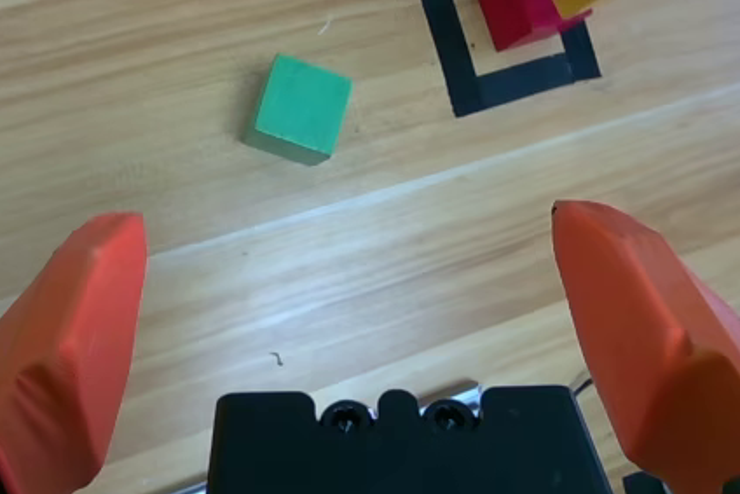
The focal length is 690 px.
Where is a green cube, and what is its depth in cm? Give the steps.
Position in the image: (301, 110)
Opposite edges: (284, 155), (316, 67)
Span in the image = sqrt((316 - 284)**2 + (155 - 67)**2) = 94 px
Real span ~ 4.6 cm
Depth = focal length * real span / span in the image = 690 * 4.6 / 94 = 33.8 cm
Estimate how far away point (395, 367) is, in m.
0.371
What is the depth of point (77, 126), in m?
0.346
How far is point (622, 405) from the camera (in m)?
0.109
